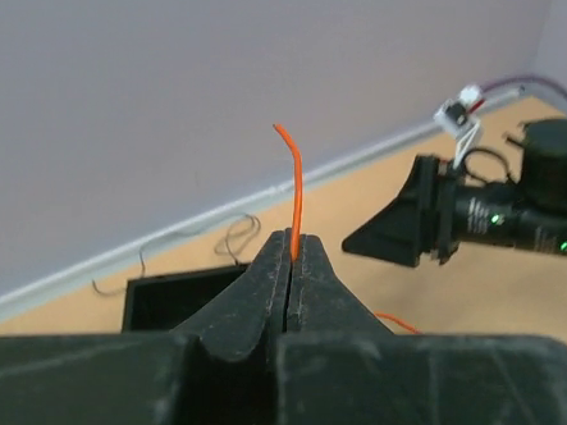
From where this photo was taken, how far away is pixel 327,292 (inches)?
Its depth is about 3.8 inches.
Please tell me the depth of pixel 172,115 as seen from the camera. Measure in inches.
Maybe 23.9 inches.
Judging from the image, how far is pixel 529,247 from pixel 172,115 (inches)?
I get 16.5 inches.
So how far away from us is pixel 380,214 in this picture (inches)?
Estimated at 18.1 inches.
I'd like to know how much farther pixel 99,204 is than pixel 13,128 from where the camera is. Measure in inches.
Roughly 4.3 inches farther from the camera.
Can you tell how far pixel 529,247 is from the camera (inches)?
Roughly 16.9 inches.
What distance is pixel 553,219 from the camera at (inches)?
I'd estimate 16.0 inches.
